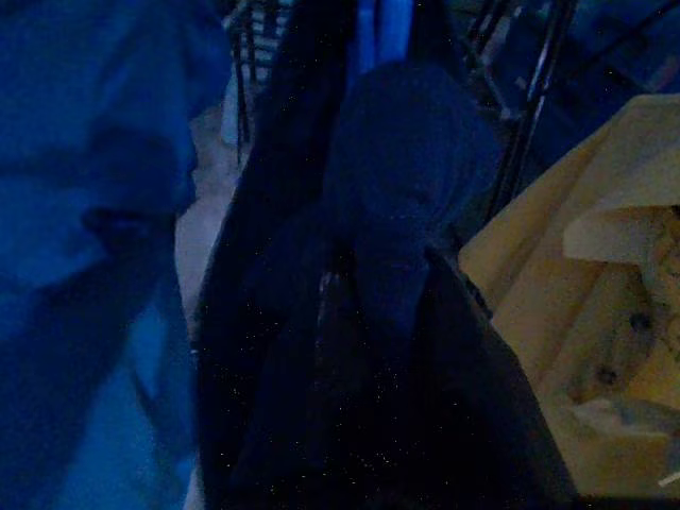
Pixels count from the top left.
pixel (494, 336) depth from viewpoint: 6.5cm
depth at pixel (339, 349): 6.2cm
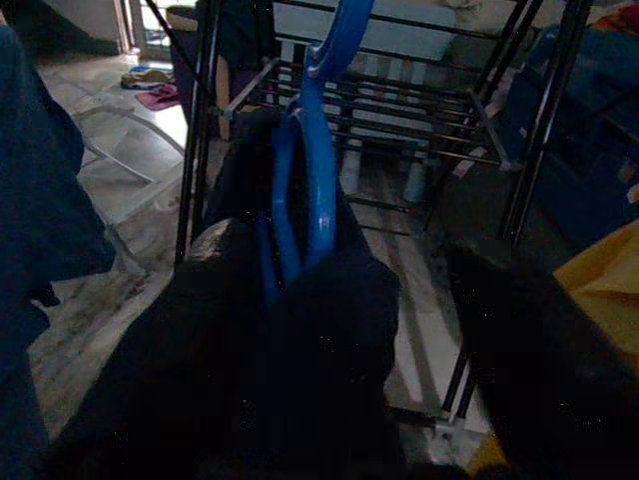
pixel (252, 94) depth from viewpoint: 81.2cm
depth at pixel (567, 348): 6.2cm
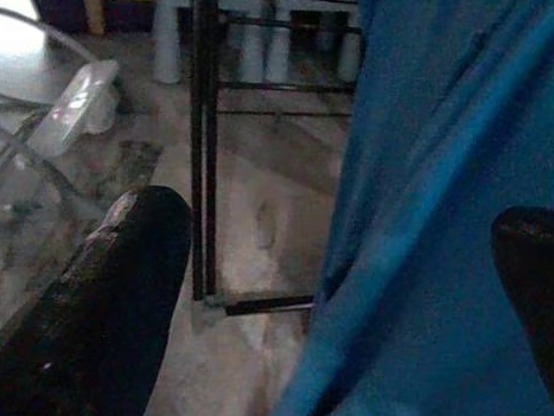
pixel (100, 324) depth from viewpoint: 6.5cm
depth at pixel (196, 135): 68.9cm
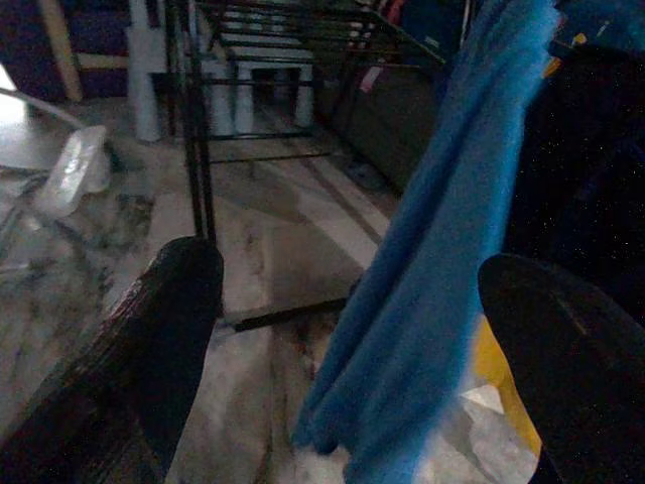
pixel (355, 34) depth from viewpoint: 107.7cm
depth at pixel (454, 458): 69.4cm
